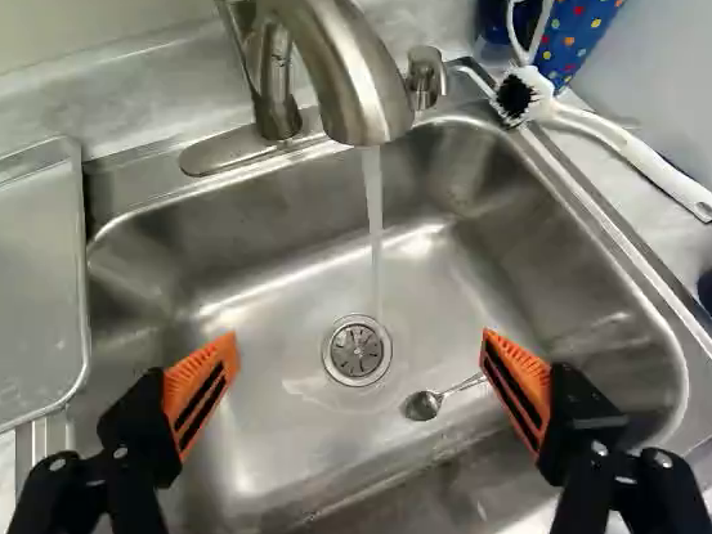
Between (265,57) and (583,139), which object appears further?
(583,139)

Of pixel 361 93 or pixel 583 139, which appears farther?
pixel 583 139

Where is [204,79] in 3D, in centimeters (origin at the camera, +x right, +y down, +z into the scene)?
(-18.9, -23.4, 37.8)

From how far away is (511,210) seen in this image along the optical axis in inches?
16.90

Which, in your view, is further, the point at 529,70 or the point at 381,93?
the point at 529,70

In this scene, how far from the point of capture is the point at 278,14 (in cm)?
17.6

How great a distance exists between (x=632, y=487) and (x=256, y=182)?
40.3cm

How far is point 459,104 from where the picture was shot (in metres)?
0.42

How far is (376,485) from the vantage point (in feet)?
1.33

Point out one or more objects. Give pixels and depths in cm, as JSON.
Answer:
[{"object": "sink", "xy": [281, 267], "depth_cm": 51.9}]

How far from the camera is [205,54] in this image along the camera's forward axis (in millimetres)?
361

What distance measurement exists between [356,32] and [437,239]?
1.401 ft

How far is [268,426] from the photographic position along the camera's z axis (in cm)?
45.1

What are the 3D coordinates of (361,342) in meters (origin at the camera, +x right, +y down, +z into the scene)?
(0.008, 0.125, 0.506)

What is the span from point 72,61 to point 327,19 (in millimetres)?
356

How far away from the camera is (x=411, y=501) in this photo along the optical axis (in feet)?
1.22

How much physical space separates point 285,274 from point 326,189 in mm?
171

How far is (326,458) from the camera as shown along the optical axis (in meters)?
0.43
